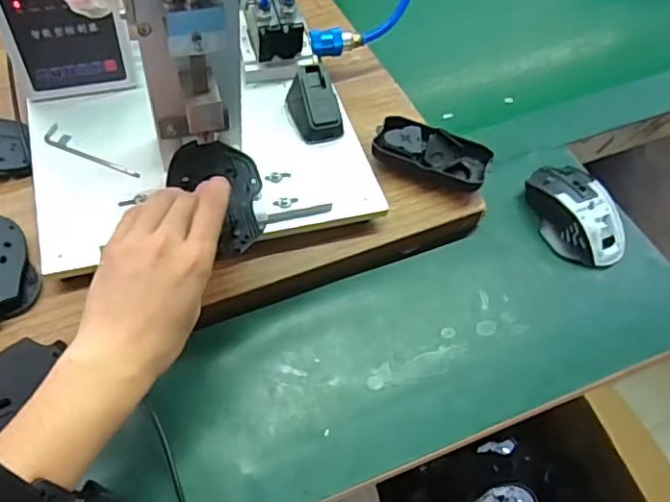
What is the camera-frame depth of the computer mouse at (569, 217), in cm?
55.7
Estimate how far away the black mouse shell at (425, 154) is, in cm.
55.2
